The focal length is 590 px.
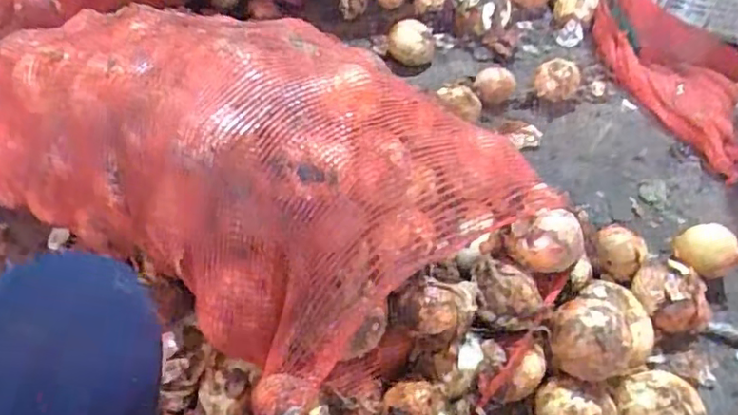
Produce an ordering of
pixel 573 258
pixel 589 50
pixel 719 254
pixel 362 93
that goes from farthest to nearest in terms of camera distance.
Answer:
1. pixel 589 50
2. pixel 719 254
3. pixel 573 258
4. pixel 362 93

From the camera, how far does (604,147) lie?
100.7cm

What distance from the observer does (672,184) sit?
94.8 cm

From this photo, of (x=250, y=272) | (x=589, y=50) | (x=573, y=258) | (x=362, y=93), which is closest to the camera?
(x=250, y=272)

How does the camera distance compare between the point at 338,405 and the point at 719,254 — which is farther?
the point at 719,254

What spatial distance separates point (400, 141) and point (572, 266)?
255mm

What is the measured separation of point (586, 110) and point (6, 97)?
2.994ft

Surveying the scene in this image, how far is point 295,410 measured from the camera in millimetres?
523

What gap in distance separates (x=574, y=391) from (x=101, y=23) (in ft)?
2.394

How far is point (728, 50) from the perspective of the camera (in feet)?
4.110

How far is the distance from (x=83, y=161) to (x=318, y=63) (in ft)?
0.942

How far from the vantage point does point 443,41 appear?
3.926 feet

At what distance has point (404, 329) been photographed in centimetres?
61.3

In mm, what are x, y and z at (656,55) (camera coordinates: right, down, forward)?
(623, -329, 1301)

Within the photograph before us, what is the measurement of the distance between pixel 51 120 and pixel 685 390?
0.756 m

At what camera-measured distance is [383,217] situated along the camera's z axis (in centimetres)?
59.5

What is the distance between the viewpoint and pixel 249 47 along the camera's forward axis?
0.617m

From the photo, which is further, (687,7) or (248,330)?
(687,7)

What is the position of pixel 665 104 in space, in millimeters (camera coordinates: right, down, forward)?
(522, -181, 1058)

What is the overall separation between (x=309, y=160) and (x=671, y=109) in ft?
2.563

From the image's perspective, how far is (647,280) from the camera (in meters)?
0.734

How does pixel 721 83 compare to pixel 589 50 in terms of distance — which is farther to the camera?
pixel 589 50

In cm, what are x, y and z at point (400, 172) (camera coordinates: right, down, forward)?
(3.3, -3.7, 61.4)
